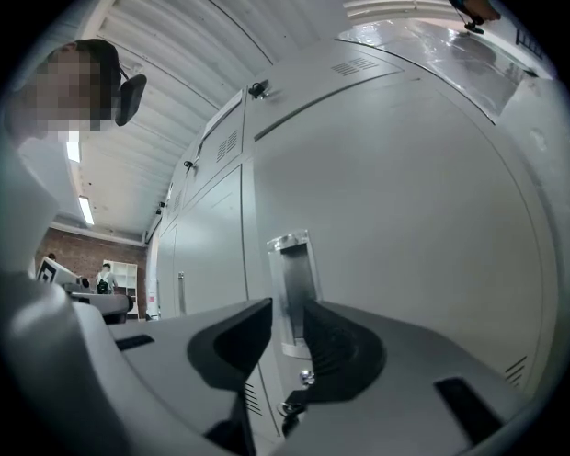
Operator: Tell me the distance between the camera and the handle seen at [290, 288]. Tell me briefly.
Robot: It's about 12.2 centimetres away.
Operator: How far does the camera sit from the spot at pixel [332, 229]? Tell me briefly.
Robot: I'd say 11.9 centimetres.
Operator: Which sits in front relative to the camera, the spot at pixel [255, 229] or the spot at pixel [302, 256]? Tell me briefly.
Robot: It looks like the spot at pixel [302, 256] is nearer.
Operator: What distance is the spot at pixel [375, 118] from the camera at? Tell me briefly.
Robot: Looks like 10.6 centimetres.
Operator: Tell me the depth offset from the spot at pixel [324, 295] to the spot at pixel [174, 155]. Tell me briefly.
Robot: Around 142.1 centimetres, I think.
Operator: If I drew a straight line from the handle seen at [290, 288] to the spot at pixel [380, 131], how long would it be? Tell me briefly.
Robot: Around 17.4 centimetres, point to point.
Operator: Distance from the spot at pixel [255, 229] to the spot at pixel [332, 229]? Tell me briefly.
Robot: My estimate is 8.6 centimetres.
